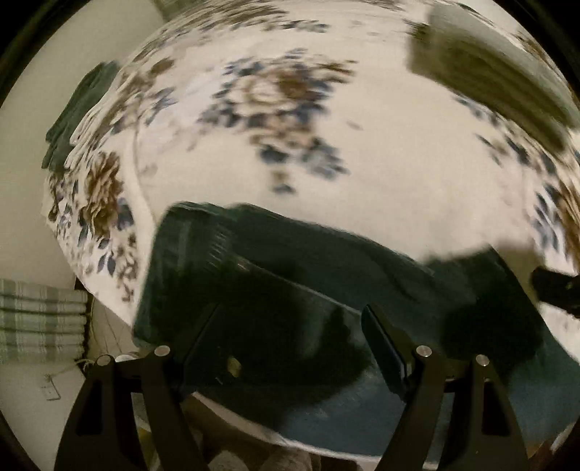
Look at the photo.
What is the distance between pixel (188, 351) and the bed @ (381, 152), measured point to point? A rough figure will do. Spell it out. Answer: eight inches
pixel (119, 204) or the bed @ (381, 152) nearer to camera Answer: the bed @ (381, 152)
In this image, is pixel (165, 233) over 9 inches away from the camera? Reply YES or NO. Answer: NO
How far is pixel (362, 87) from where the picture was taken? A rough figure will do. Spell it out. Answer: eight inches
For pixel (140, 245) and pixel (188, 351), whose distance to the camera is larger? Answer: pixel (140, 245)
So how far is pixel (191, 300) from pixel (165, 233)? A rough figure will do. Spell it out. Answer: three inches
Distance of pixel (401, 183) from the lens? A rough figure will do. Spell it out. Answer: seven inches
